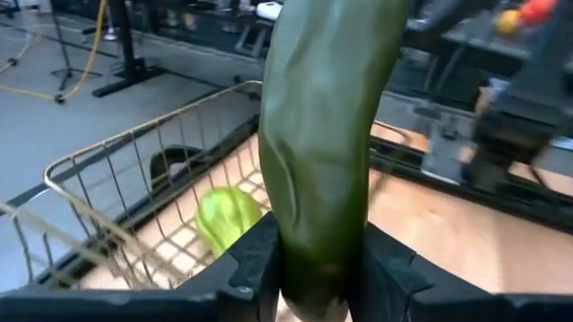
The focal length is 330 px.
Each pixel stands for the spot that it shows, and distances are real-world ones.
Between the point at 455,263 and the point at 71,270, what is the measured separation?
406 millimetres

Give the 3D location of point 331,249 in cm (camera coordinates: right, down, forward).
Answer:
(1.1, 2.2, 8.3)

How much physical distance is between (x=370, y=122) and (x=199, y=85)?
9.493 feet

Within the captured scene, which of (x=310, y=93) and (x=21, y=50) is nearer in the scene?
(x=310, y=93)

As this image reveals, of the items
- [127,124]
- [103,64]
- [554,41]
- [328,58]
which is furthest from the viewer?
[103,64]

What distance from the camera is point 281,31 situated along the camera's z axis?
0.279 ft

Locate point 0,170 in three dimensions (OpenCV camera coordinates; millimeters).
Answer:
(-1520, 48, 1703)

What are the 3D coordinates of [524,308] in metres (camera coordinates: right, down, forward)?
(0.026, 0.016, 0.036)

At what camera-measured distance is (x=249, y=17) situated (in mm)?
1771

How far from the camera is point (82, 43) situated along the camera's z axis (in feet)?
10.848

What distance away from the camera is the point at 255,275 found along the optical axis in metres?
0.063

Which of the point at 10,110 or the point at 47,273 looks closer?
the point at 47,273

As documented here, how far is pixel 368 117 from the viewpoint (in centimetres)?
8.0

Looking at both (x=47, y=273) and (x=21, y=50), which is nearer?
(x=47, y=273)

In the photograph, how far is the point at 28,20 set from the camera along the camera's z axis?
363.7cm

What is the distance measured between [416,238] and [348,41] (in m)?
0.381

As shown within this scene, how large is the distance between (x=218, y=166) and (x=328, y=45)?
1.391ft

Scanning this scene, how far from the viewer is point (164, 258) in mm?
334

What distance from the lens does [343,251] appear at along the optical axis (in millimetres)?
84

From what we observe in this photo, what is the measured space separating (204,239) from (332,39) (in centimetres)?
29.6

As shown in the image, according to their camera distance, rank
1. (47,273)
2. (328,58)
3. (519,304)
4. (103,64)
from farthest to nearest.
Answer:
(103,64) > (47,273) > (328,58) > (519,304)

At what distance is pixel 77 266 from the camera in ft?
1.003

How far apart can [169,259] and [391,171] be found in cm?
34.9
